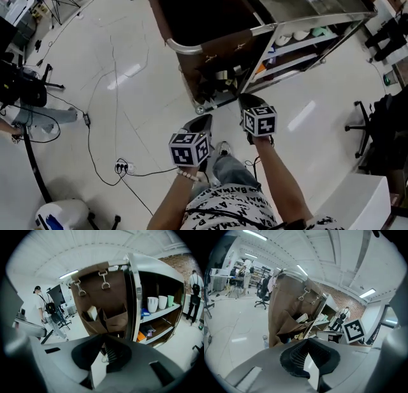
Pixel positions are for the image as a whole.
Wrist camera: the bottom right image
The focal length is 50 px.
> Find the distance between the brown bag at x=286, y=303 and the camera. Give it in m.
0.21 metres
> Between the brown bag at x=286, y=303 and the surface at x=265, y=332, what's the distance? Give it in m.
1.07 metres
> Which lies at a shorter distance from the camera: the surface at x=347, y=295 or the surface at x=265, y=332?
the surface at x=265, y=332
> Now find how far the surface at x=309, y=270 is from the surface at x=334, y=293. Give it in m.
2.28 metres
